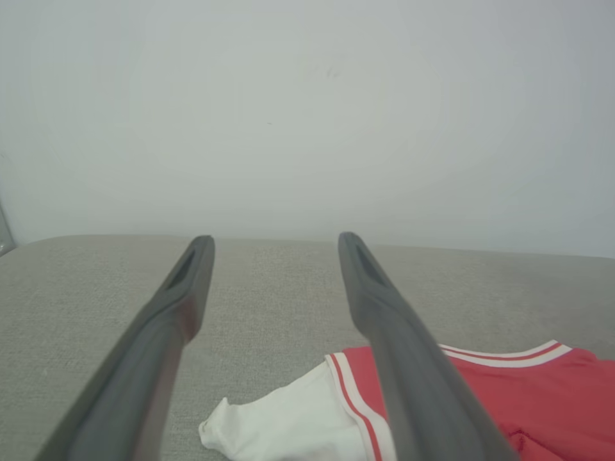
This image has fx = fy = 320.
How much depth separates point (231,314) from point (498,146)? No need to be exact.
30 centimeters
Which has the larger distance to the camera, point (316,317) or point (125,68)?
Point (125,68)
I'm trying to figure out if point (280,118) or point (480,266) is closer to the camera. Which?
Point (480,266)
If you measured straight from point (316,317) to point (280,118) with a ruler, what would you get? No need to be exact.
38 centimeters
Camera distance of point (61,32)? No need to be exact.
47 centimeters
